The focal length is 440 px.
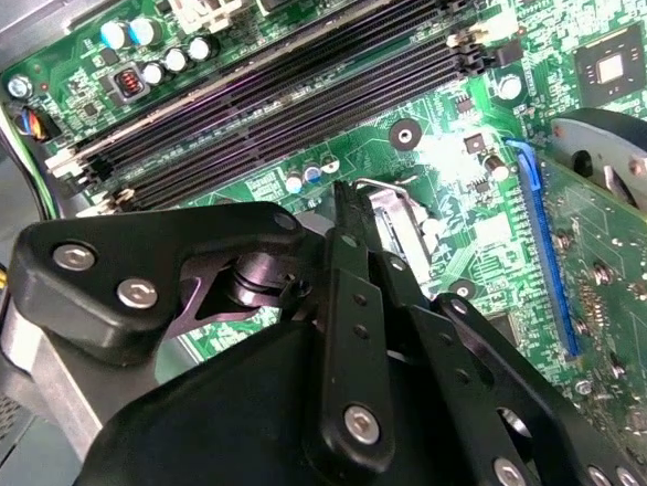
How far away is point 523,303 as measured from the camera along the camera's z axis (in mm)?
197

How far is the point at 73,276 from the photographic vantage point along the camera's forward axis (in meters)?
0.07

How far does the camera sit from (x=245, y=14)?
14.3 centimetres

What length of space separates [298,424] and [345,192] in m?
0.10

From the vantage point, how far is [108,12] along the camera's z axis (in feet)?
0.47

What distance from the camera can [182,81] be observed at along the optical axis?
0.496ft

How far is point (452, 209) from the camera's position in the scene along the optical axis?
176 mm

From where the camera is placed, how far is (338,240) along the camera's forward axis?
11.8 cm

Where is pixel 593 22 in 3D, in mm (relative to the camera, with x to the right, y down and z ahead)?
(89, -73, 145)

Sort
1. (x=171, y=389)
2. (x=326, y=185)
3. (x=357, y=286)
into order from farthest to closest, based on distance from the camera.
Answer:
1. (x=326, y=185)
2. (x=357, y=286)
3. (x=171, y=389)

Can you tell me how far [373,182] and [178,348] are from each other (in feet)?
0.41

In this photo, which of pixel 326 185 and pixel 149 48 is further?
pixel 326 185

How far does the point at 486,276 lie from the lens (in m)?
0.19

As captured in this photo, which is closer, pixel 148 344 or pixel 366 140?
pixel 148 344

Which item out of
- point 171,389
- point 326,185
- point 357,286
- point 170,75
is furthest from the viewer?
point 326,185

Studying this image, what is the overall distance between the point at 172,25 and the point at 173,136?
0.04m

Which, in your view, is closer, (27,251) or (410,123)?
(27,251)

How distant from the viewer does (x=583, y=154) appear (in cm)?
12.7

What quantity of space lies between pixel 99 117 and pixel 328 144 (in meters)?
0.09

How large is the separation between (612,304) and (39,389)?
0.498 feet

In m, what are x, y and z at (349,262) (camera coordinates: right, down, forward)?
(0.006, 0.005, 0.110)

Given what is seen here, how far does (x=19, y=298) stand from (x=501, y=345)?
4.14 inches

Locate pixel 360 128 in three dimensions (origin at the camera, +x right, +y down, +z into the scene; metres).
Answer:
(0.014, -0.042, 0.161)
